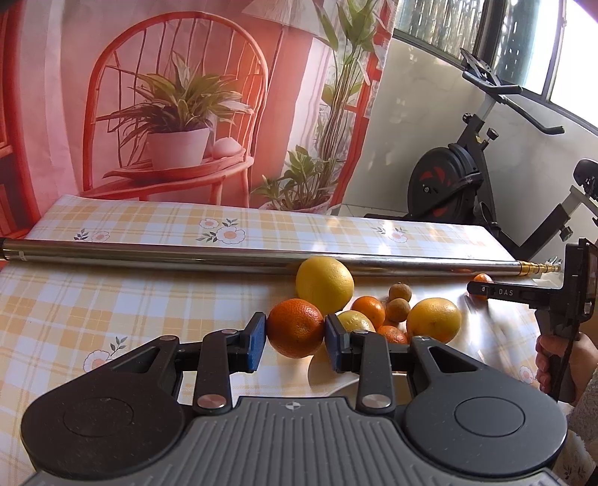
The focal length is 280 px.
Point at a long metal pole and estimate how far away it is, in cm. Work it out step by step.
Location: (235, 260)
Opposite edges: (279, 274), (280, 250)
Span in the image = sqrt((280 - 279)^2 + (274 - 250)^2) = 24 px
Physical span ≈ 2.6 cm
Depth = focal length * physical span / span in the image = 280 * 2.6 / 24 = 30.3 cm
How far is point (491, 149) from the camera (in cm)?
109.1
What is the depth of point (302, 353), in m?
0.138
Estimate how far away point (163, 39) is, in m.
0.347
